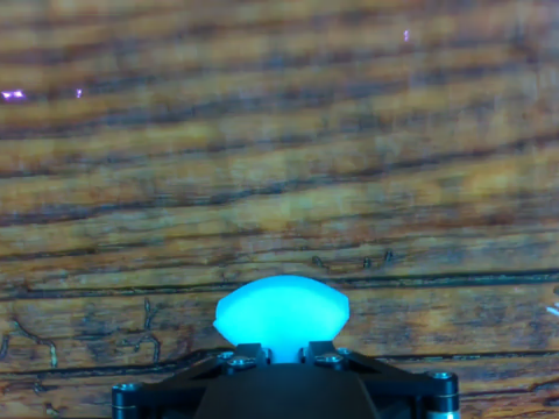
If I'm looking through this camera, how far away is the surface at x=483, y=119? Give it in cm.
Around 27.4 cm.
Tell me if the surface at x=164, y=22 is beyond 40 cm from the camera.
No.
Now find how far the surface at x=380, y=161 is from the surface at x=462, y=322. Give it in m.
Around 0.099 m.
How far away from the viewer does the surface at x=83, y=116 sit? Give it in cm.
Around 28.1 cm.
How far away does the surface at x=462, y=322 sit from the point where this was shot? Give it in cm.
Around 28.3 cm.
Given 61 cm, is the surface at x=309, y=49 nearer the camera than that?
Yes.
